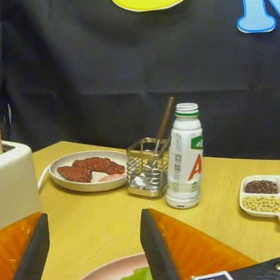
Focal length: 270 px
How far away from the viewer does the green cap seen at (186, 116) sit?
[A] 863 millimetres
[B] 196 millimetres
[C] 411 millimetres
[C]
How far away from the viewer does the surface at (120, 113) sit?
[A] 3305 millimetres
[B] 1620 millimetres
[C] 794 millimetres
[C]
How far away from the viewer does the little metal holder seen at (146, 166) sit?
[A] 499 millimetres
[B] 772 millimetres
[A]
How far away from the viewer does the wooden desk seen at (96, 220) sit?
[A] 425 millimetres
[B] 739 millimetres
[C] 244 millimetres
[A]
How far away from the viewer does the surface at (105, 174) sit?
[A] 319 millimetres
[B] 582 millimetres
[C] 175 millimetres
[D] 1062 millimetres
[B]
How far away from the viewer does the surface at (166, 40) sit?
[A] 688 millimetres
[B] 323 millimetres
[A]
